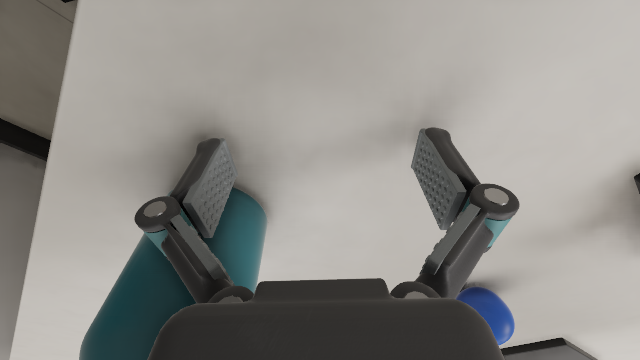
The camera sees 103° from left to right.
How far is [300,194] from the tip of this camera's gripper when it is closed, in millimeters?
48

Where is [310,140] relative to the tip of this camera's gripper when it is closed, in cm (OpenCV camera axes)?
(-0.7, -0.7, 0.7)

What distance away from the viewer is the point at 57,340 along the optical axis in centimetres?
41.9

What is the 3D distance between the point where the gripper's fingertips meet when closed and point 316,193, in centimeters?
4.4

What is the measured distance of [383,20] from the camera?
10.2 cm

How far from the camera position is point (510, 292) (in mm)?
289

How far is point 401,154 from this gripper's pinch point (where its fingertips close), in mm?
49

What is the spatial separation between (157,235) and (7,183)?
1474 mm

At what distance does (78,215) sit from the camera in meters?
0.189

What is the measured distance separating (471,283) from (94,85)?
1.129 feet

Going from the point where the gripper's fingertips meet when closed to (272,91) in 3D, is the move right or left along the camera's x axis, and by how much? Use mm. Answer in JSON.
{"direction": "left", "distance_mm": 24}

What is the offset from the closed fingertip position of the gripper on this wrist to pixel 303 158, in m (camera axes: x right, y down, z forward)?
(-0.011, 0.002, 0.016)

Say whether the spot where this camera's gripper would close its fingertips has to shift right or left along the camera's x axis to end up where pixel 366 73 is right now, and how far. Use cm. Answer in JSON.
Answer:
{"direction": "right", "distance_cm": 2.0}

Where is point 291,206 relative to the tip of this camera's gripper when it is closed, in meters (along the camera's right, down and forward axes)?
(-0.022, 0.034, 0.047)

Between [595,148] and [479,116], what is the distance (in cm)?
7.9

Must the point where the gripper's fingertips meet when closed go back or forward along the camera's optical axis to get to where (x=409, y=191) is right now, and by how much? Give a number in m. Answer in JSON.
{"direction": "forward", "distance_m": 0.036}

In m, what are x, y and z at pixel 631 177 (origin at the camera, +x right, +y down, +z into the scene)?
(0.199, -0.002, 0.163)

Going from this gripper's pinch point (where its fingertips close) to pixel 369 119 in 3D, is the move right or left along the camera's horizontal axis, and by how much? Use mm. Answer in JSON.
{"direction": "right", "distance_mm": 25}

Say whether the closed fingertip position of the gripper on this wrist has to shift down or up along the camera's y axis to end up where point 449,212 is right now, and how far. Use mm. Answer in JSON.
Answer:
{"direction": "down", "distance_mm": 28}

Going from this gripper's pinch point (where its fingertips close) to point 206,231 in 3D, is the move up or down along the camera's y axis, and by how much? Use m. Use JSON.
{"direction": "down", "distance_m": 0.037}
